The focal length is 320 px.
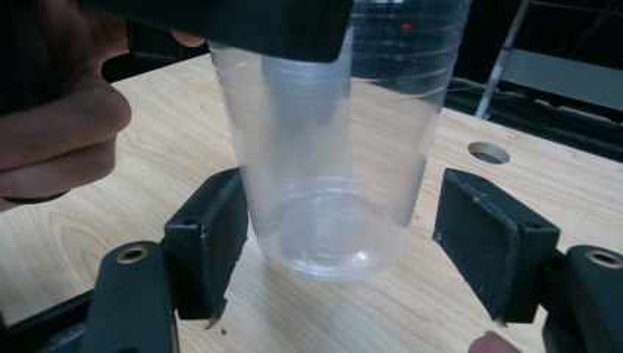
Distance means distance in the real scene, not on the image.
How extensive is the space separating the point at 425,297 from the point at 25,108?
10.24 inches

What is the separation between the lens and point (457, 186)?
91 mm

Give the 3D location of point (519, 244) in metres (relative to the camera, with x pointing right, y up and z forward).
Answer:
(0.045, -0.015, 0.068)

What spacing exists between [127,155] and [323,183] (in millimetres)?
371

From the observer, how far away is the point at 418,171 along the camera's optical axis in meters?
0.088

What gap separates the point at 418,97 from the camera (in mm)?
72

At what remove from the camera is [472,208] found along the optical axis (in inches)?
3.30

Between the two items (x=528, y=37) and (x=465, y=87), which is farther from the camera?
(x=465, y=87)

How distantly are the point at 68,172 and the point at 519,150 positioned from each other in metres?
0.465

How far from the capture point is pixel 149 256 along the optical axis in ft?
0.210

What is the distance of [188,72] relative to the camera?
574 millimetres

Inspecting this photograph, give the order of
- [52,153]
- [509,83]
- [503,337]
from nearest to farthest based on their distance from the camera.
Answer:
[52,153] < [503,337] < [509,83]

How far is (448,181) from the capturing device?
0.315ft

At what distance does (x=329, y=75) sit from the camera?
0.066m

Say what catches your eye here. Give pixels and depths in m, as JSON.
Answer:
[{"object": "cup", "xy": [331, 169], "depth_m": 0.080}]

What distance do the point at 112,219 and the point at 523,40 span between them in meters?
1.767

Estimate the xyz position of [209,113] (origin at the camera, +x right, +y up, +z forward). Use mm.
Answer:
(-147, 90, 460)

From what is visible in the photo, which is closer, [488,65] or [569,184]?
[569,184]
